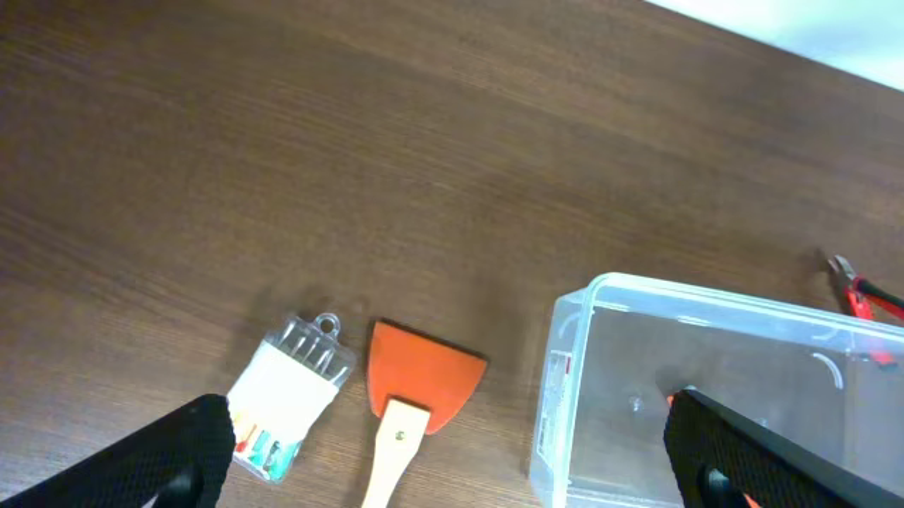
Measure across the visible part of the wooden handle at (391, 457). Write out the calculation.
Actual size ≈ 2.7 cm
Opposite edges: (374, 451), (407, 463)
Size in pixels = √((407 - 374)² + (463 - 451)²) = 35 px
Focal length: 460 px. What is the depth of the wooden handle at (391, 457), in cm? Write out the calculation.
Depth = focal length × actual size / size in pixels = 460 × 2.7 / 35 = 35.5 cm
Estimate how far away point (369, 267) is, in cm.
38.6
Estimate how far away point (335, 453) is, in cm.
36.1
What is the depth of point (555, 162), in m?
0.420
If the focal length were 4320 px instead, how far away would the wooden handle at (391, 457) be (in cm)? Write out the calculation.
Depth = focal length × actual size / size in pixels = 4320 × 2.7 / 35 = 333.3 cm
